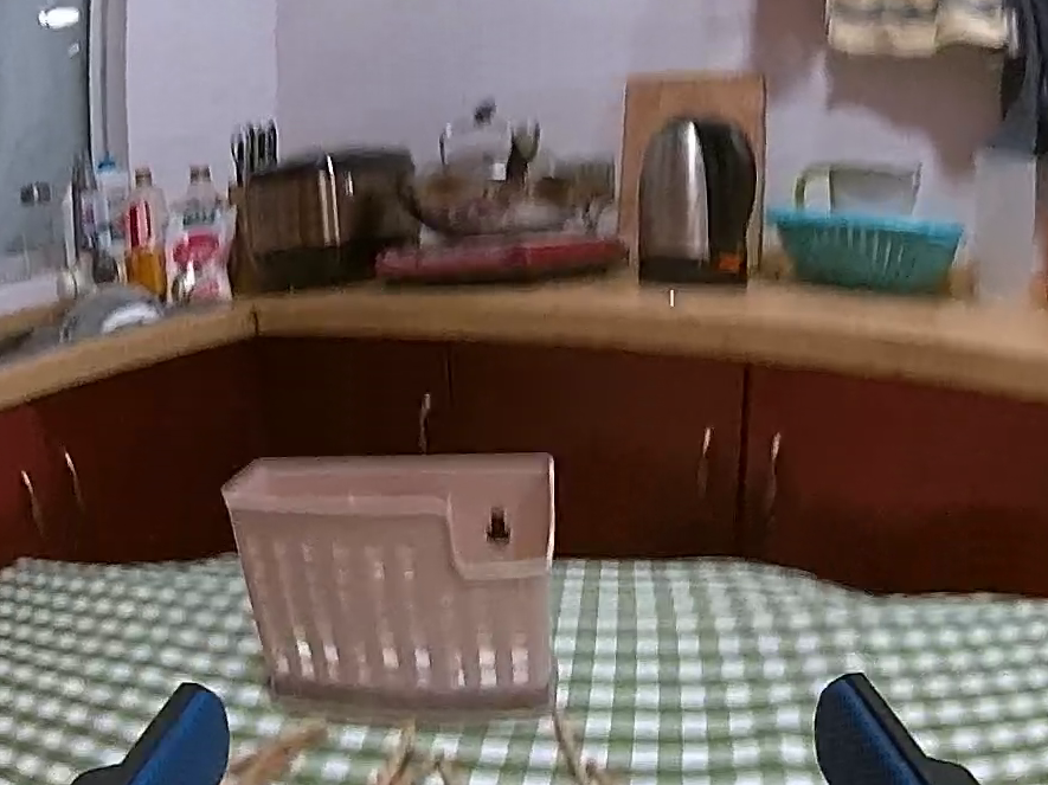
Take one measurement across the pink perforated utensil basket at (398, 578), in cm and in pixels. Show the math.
True size ≈ 14.9 cm
Opposite edges: (388, 460), (393, 703)
Apparent size = √((393 − 388)² + (703 − 460)²) = 243 px
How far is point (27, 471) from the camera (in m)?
0.743
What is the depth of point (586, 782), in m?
0.374
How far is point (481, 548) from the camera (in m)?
0.449
